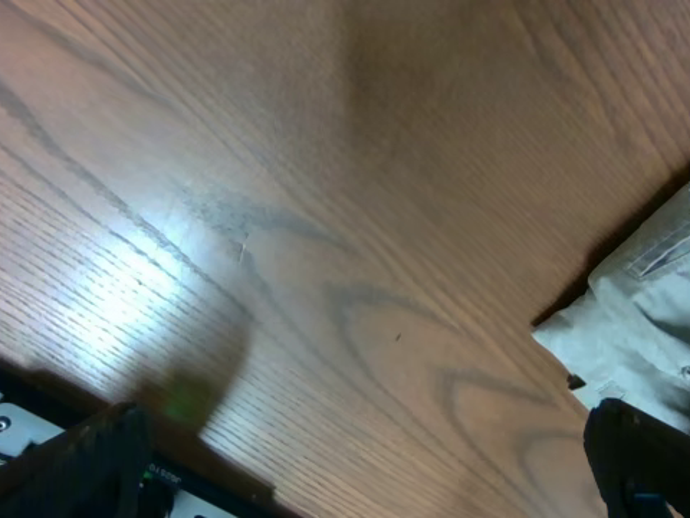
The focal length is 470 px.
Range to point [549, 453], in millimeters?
~395 mm
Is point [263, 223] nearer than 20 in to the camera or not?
yes
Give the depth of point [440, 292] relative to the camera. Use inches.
~13.6 in
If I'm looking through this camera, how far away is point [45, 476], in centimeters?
~6.9 cm
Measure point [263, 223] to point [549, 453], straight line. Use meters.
~0.312 m
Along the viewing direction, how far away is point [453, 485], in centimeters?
~39.1 cm
